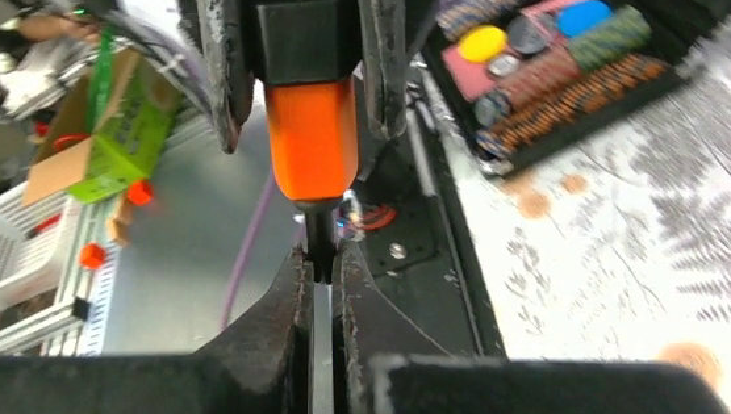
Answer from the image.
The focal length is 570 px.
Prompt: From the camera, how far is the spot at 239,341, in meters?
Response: 0.083 meters

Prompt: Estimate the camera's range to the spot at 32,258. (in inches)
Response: 44.8 inches

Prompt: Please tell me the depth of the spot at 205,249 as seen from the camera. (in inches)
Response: 27.7 inches

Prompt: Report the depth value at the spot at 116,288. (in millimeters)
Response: 752 millimeters

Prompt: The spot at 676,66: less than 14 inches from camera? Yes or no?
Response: No

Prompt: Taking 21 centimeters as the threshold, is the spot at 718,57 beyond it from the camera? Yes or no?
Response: Yes

